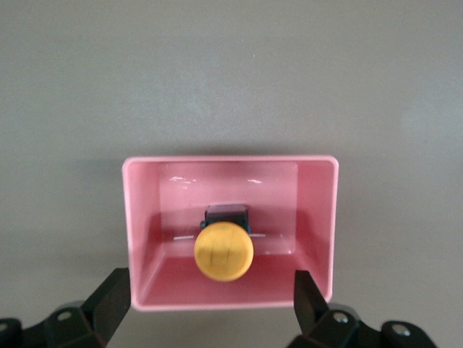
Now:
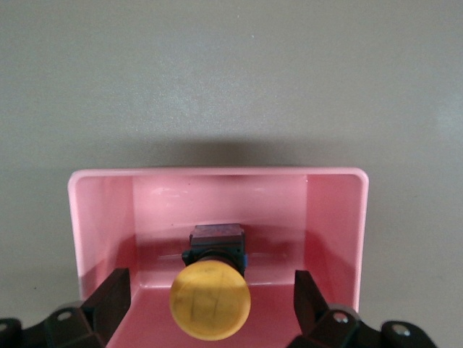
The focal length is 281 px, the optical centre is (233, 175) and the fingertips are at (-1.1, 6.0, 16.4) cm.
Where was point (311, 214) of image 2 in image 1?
[298, 195]
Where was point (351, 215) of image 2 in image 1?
[326, 195]
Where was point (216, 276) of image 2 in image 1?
[228, 232]
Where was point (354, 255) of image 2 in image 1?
[329, 225]
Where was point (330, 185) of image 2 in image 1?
[311, 171]
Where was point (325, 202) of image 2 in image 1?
[307, 185]
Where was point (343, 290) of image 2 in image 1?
[322, 255]
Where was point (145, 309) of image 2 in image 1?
[169, 270]
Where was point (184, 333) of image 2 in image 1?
[205, 277]
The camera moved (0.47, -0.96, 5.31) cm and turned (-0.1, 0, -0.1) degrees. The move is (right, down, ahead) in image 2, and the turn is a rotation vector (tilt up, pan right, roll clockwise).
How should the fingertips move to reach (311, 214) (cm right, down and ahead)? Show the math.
In image 1: (298, 195)
Lens distortion: small
Without the rotation = (298, 195) rotated by (0.1, 0, 0.1) degrees = (298, 195)
Parallax in y = 195 − 214 = -19 px
Pixels from centre = 195 − 175 = 20 px
Depth = (focal length × move down − pixels from centre × move ahead) / parallax = (281 × (-0.96) − 20 × 5.31) / (-19) = (-269.76 − 106.2) / (-19) = -375.96 / (-19) = 19.8 cm
Right of the camera = (x − centre x) × depth / focal length = (311 − 233) × 19.8 / 281 = 5.5 cm
Down from the camera = (y − centre y) × depth / focal length = (214 − 175) × 19.8 / 281 = 2.7 cm
Offset = (right, down, depth) − fingertips = (5.5, 2.7, 19.8) − (-1.1, 6.0, 16.4) = (6.6, -3.3, 3.4) cm
If I closed now, would that point be between the fingertips? no
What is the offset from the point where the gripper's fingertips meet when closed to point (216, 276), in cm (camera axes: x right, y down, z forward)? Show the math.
In image 1: (228, 232)
Lens distortion: small
Without the rotation = (228, 232) rotated by (0.1, 0, 0.1) degrees = (228, 231)
Parallax in y = 231 − 276 = -45 px
Pixels from centre = 231 − 175 = 56 px
Depth = (focal length × move down − pixels from centre × move ahead) / parallax = (281 × (-0.96) − 56 × 5.31) / (-45) = (-269.76 − 297.36) / (-45) = -567.12 / (-45) = 12.6 cm
Right of the camera = (x − centre x) × depth / focal length = (216 − 233) × 12.6 / 281 = -0.8 cm
Down from the camera = (y − centre y) × depth / focal length = (276 − 175) × 12.6 / 281 = 4.5 cm
Offset = (right, down, depth) − fingertips = (-0.8, 4.5, 12.6) − (-1.1, 6.0, 16.4) = (0.3, -1.5, -3.8) cm
If I closed now, would that point be between the fingertips? no
